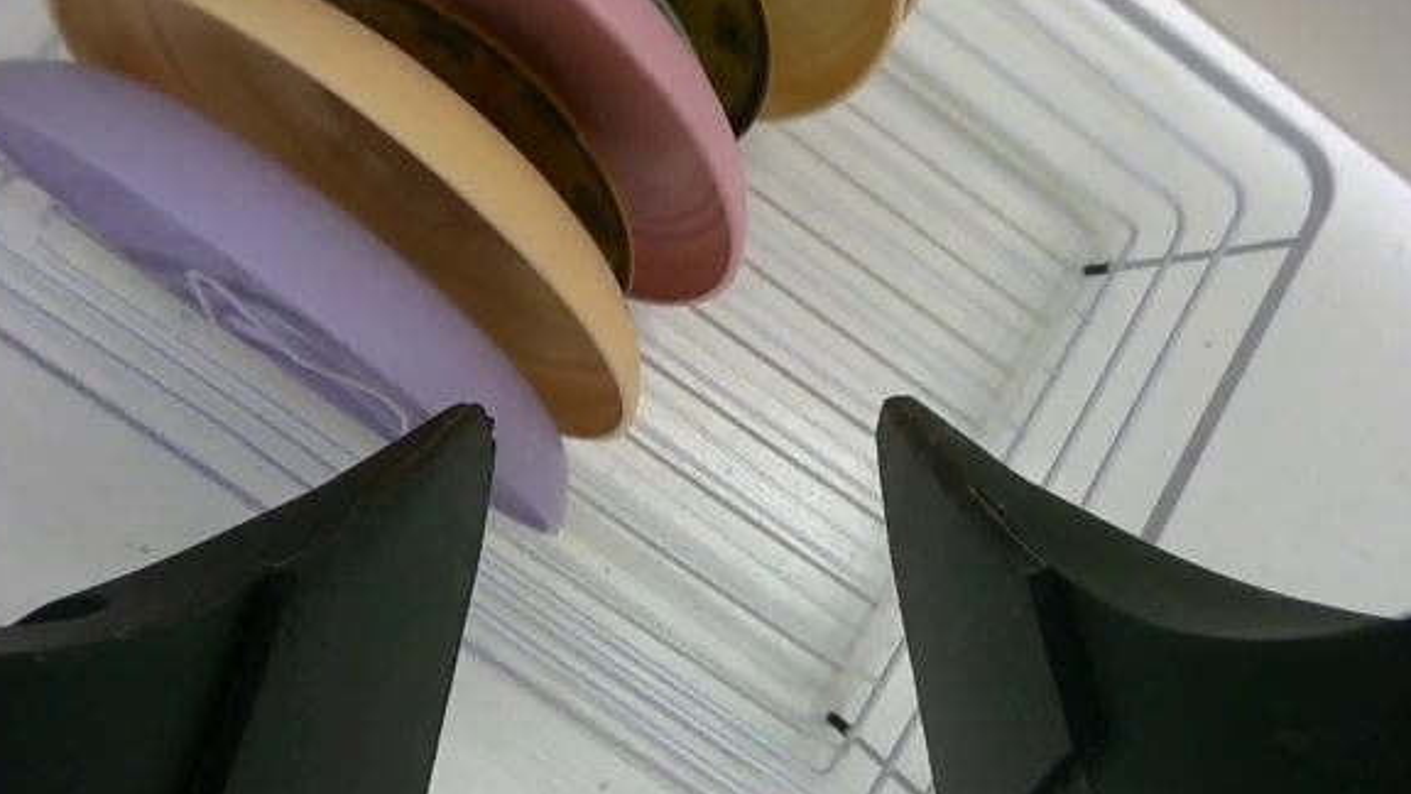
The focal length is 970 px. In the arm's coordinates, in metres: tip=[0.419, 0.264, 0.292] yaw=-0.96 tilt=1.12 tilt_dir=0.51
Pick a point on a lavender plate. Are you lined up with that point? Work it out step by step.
Lavender plate: at (192, 204)
Spot straight below the gripper: (578, 490)
Error right in the picture ~ -0.091 m
Error up in the picture ~ 0.048 m
Picture right, in the arm's axes = (cos(yaw), sin(yaw)) = (cos(-0.96), sin(-0.96)) = (0.574, -0.819)
Picture up, in the arm's axes = (-sin(yaw), cos(yaw)) = (0.819, 0.574)
Move = error right * picture right + error up * picture up = -0.091 * (0.574, -0.819) + 0.048 * (0.819, 0.574) = (-0.013, 0.102) m
Target = tip + move = (0.419, 0.264) + (-0.013, 0.102) = (0.406, 0.366) m
Distance to move = sqrt((-0.013)**2 + 0.102**2) = 0.103 m
Lined up (within 0.02 m)? 0.103 >= 0.02, so no
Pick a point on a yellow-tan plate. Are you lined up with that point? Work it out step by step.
Yellow-tan plate: at (258, 55)
Spot straight below the gripper: (578, 490)
Error right in the picture ~ -0.083 m
Error up in the picture ~ 0.085 m
Picture right, in the arm's axes = (cos(yaw), sin(yaw)) = (cos(-0.96), sin(-0.96)) = (0.574, -0.819)
Picture up, in the arm's axes = (-sin(yaw), cos(yaw)) = (0.819, 0.574)
Move = error right * picture right + error up * picture up = -0.083 * (0.574, -0.819) + 0.085 * (0.819, 0.574) = (0.022, 0.117) m
Target = tip + move = (0.419, 0.264) + (0.022, 0.117) = (0.441, 0.381) m
Distance to move = sqrt(0.022**2 + 0.117**2) = 0.119 m
Lined up (within 0.02 m)? 0.119 >= 0.02, so no
